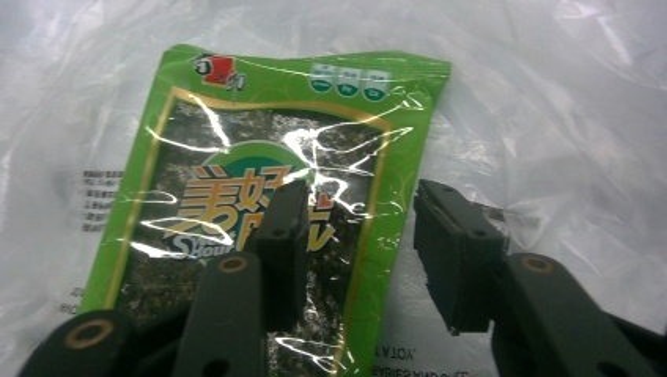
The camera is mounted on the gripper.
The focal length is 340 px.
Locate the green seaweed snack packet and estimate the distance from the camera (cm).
260,157, 12.5 cm
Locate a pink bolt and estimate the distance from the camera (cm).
I don't see any pink bolt in this image.
